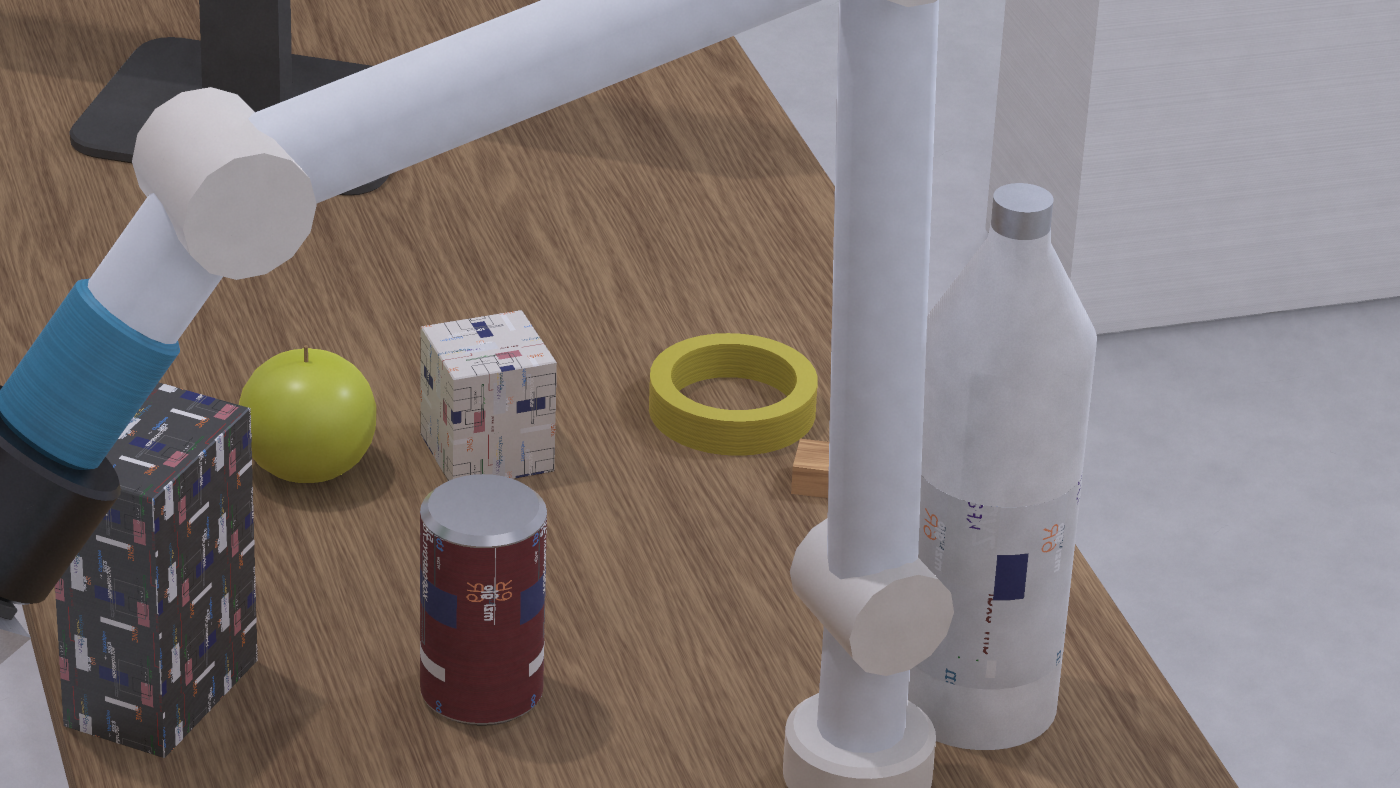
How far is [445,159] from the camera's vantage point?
2.563m

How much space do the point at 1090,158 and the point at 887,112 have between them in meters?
2.045

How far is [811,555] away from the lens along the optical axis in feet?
6.356

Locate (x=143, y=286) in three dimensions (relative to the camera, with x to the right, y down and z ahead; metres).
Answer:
(-0.237, -0.046, 1.626)

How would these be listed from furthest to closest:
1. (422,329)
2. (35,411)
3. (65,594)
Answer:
(422,329) > (65,594) > (35,411)

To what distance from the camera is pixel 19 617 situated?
3414mm

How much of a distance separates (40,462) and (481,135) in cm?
23.7

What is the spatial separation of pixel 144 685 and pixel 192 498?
0.343 ft

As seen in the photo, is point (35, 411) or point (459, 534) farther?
point (459, 534)

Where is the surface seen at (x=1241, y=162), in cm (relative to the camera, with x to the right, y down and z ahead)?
(54.4, -23.3, 384.0)

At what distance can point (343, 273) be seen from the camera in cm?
242.9

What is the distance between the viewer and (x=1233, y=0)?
3735 millimetres

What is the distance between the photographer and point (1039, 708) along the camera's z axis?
2031mm

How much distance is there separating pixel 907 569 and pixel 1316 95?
2.022m

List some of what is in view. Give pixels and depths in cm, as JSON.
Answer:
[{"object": "box", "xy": [164, 578], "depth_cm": 194.3}]

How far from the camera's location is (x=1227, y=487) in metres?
3.672

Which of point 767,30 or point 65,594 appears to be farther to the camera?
point 767,30

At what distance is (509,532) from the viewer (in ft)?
6.463
